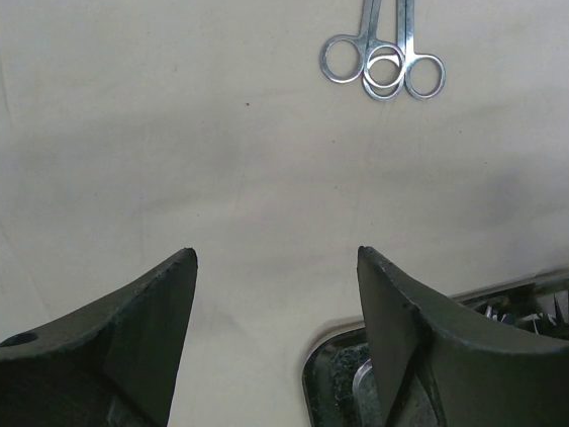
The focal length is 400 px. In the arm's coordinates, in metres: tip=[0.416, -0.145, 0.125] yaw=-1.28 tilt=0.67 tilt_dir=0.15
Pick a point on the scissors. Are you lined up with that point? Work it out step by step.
Scissors: pixel (404, 4)
Spot straight below the gripper: (265, 195)
Error right in the image ≈ 0.086 m
Error up in the image ≈ 0.118 m
Image right, in the arm's axes = (cos(yaw), sin(yaw)) = (cos(-1.28), sin(-1.28)) = (0.287, -0.958)
Image up, in the arm's axes = (-sin(yaw), cos(yaw)) = (0.958, 0.287)
Move = error right * image right + error up * image up = 0.086 * (0.287, -0.958) + 0.118 * (0.958, 0.287) = (0.138, -0.049) m
Target = tip + move = (0.416, -0.145) + (0.138, -0.049) = (0.554, -0.194) m
Length of the move = sqrt(0.138^2 + (-0.049)^2) = 0.146 m
Lined up (within 0.02 m)? 0.146 >= 0.02, so no
